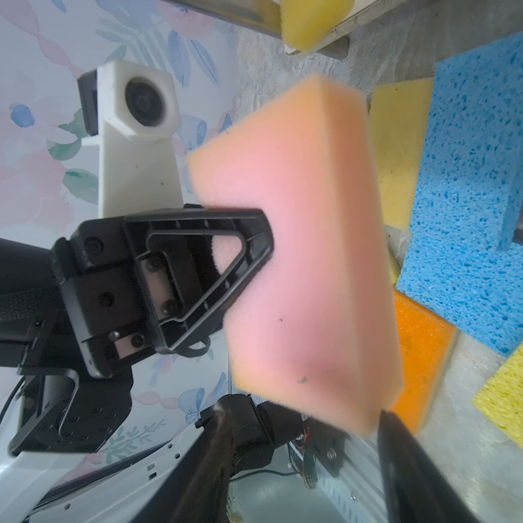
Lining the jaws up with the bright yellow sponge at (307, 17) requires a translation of 6 mm to the right and 148 mm up.
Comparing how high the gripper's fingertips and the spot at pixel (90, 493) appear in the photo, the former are higher.
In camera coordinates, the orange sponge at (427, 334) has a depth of 254 mm.
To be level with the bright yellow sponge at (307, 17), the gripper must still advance 239 mm.
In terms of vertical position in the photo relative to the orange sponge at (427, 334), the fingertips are further down.
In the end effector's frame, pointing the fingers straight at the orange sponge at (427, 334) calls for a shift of 109 mm to the right and 80 mm down.
